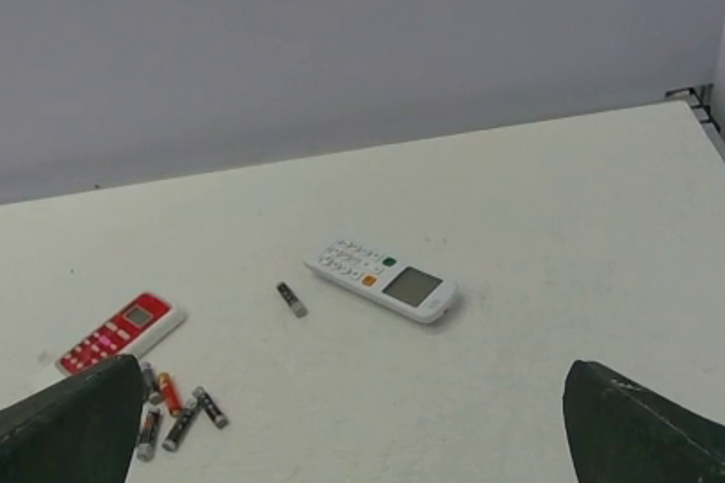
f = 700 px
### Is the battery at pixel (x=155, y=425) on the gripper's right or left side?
left

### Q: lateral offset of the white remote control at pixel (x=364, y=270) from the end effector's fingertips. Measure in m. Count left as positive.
-0.004

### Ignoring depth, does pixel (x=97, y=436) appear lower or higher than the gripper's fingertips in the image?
lower

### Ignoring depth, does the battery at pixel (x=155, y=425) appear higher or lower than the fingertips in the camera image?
lower

